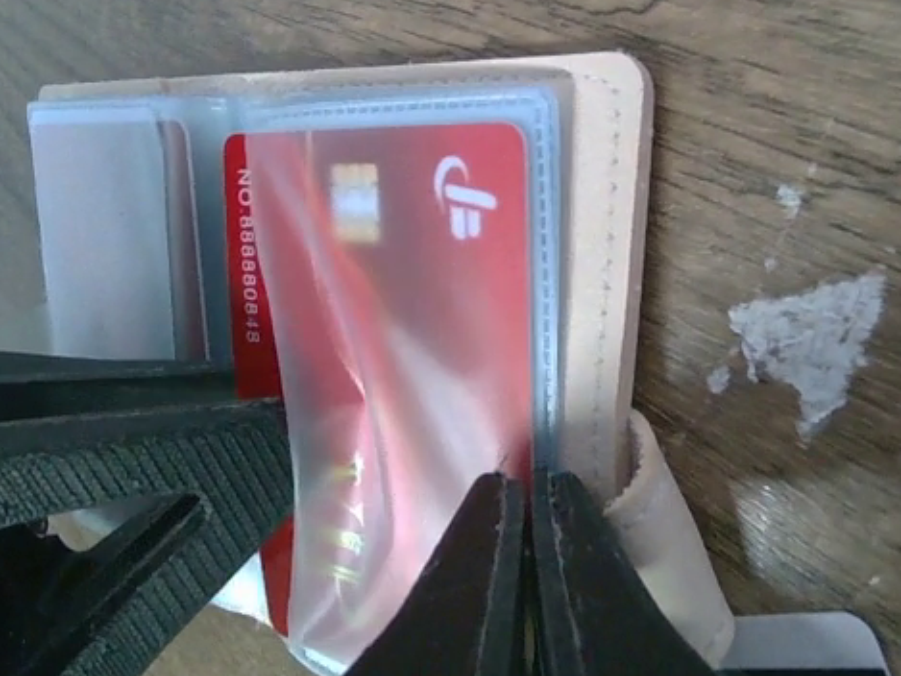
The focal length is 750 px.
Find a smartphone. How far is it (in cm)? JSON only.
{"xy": [798, 659], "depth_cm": 8.2}
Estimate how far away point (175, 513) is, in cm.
11.1
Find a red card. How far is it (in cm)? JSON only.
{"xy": [396, 223], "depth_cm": 10.4}
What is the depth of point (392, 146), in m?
0.104
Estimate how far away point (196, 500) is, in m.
0.109
